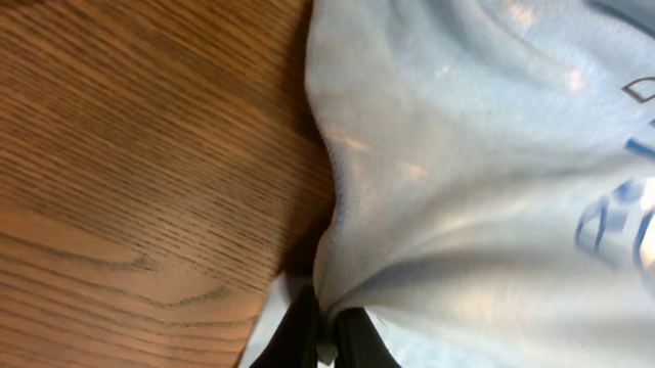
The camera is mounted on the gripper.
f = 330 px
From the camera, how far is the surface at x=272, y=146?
0.143 metres
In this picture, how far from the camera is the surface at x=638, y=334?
0.195 metres
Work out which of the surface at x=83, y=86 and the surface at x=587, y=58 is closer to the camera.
The surface at x=83, y=86
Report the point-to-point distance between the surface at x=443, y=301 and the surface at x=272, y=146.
0.115 metres
